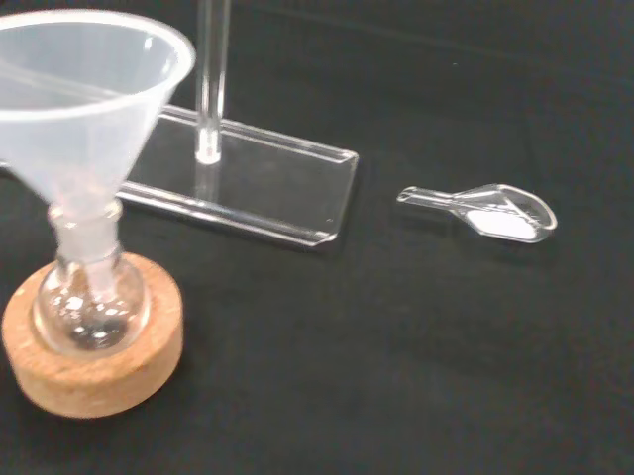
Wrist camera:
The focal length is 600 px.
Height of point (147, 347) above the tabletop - 1in.
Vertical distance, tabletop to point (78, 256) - 3in.
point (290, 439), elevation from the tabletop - 0in.
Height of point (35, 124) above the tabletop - 6in.
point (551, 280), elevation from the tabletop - 0in.
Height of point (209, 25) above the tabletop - 4in.
